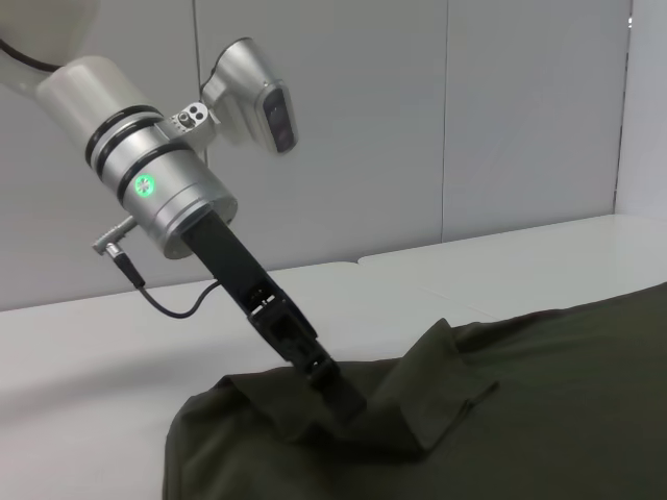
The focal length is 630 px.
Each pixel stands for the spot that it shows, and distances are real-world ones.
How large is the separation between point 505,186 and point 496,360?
0.597 meters

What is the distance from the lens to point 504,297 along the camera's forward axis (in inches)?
29.62

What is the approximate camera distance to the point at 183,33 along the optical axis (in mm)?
787

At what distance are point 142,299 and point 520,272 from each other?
0.497 metres

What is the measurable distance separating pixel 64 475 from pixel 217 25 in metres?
0.580

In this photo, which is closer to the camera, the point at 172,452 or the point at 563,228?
the point at 172,452

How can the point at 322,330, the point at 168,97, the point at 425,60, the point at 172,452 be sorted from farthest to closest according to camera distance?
the point at 425,60
the point at 168,97
the point at 322,330
the point at 172,452

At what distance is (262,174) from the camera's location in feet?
2.869

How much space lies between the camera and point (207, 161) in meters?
0.835

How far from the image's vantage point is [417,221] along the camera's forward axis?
1023 mm

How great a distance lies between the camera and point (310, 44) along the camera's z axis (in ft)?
2.844

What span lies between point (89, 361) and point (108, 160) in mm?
259

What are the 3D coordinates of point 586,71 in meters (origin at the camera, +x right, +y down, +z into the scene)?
(0.432, -0.316, 1.117)

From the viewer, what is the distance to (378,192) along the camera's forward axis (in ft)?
3.193

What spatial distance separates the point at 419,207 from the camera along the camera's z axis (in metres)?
1.018

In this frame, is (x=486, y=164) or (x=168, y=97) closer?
(x=168, y=97)

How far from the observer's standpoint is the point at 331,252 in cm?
95.7

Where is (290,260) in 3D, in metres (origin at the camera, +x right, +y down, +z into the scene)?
(-0.073, 0.014, 0.924)

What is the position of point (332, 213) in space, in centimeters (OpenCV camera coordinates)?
(-1.0, -5.7, 94.3)

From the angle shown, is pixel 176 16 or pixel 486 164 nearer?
pixel 176 16

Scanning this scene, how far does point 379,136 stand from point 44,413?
61.4 centimetres

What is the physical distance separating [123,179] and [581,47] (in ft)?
3.061

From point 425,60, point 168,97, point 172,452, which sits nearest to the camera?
point 172,452
